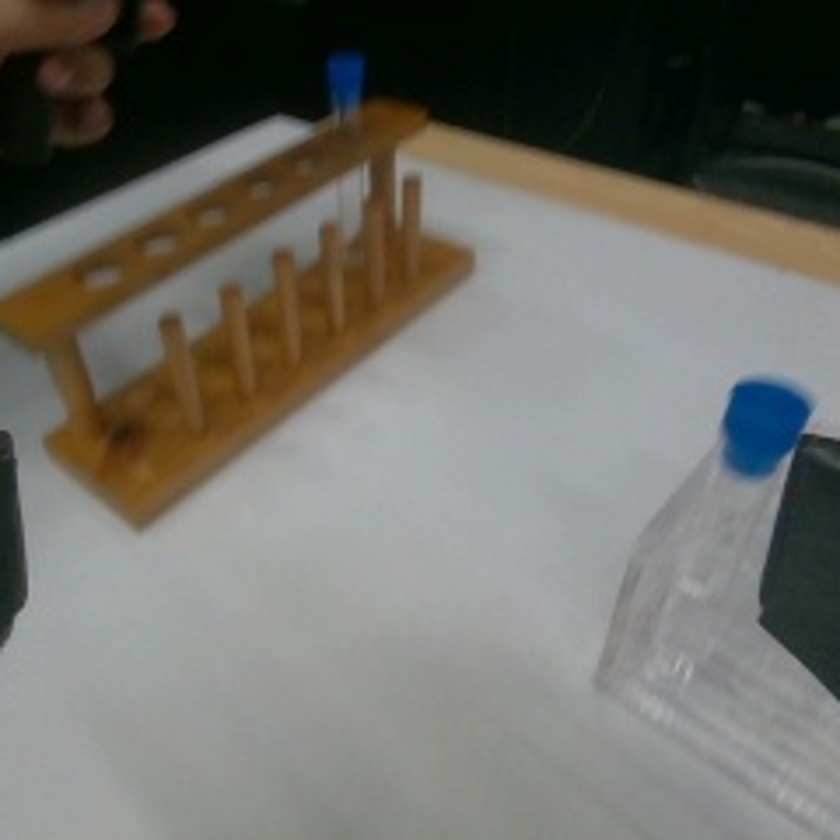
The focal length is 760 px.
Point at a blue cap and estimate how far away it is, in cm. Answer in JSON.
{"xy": [764, 418], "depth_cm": 16.3}
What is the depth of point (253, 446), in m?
0.339
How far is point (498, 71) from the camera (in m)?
1.477
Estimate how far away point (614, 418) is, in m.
0.332
